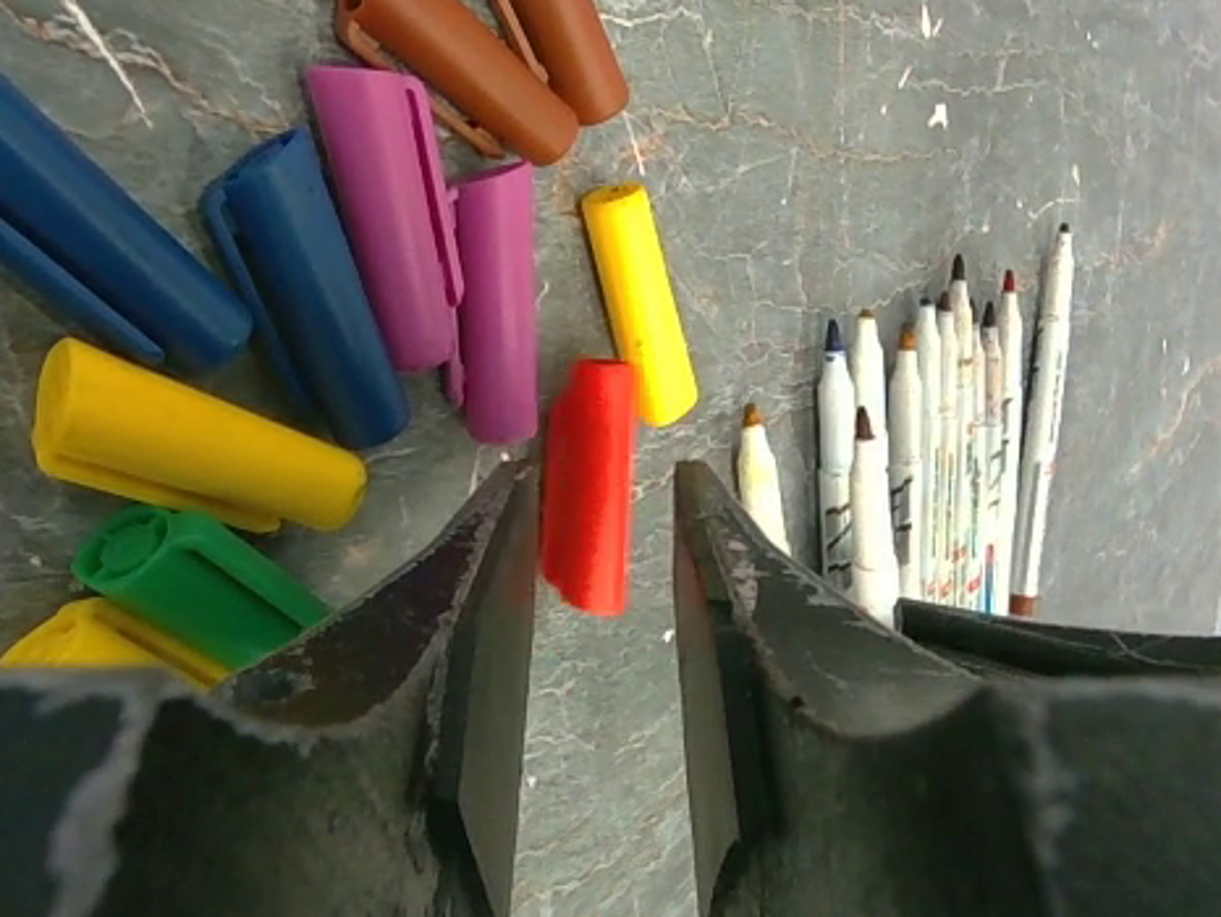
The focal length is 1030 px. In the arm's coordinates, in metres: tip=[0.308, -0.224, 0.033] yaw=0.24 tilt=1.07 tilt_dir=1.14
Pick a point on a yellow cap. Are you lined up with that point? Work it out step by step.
Yellow cap: at (617, 210)
Spot straight below the gripper: (494, 461)
Gap right in the picture: about 0.018 m
Gap up in the picture: about 0.040 m
Picture right, in the arm's axes = (cos(yaw), sin(yaw)) = (cos(0.24), sin(0.24)) = (0.971, 0.238)
Picture up, in the arm's axes = (-sin(yaw), cos(yaw)) = (-0.238, 0.971)
Move = gap right * picture right + gap up * picture up = 0.018 * (0.971, 0.238) + 0.040 * (-0.238, 0.971) = (0.008, 0.043) m
Target = tip + move = (0.308, -0.224) + (0.008, 0.043) = (0.316, -0.181) m
Length of the move = sqrt(0.008^2 + 0.043^2) = 0.044 m
Lined up (within 0.02 m)? 0.044 >= 0.02, so no
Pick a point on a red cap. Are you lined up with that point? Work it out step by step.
Red cap: at (593, 417)
Spot straight below the gripper: (494, 461)
Gap right in the picture: about 0.012 m
Gap up in the picture: about 0.006 m
Picture right, in the arm's axes = (cos(yaw), sin(yaw)) = (cos(0.24), sin(0.24)) = (0.971, 0.238)
Picture up, in the arm's axes = (-sin(yaw), cos(yaw)) = (-0.238, 0.971)
Move = gap right * picture right + gap up * picture up = 0.012 * (0.971, 0.238) + 0.006 * (-0.238, 0.971) = (0.010, 0.009) m
Target = tip + move = (0.308, -0.224) + (0.010, 0.009) = (0.318, -0.215) m
Length of the move = sqrt(0.010^2 + 0.009^2) = 0.013 m
Lined up (within 0.02 m)? 0.013 < 0.02, so yes
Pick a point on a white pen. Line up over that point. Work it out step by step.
White pen: at (1059, 273)
Spot straight below the gripper: (494, 461)
Gap right in the picture: about 0.237 m
Gap up in the picture: about 0.021 m
Picture right, in the arm's axes = (cos(yaw), sin(yaw)) = (cos(0.24), sin(0.24)) = (0.971, 0.238)
Picture up, in the arm's axes = (-sin(yaw), cos(yaw)) = (-0.238, 0.971)
Move = gap right * picture right + gap up * picture up = 0.237 * (0.971, 0.238) + 0.021 * (-0.238, 0.971) = (0.225, 0.077) m
Target = tip + move = (0.308, -0.224) + (0.225, 0.077) = (0.533, -0.147) m
Length of the move = sqrt(0.225^2 + 0.077^2) = 0.238 m
Lined up before moving (within 0.02 m)? 0.238 >= 0.02, so no
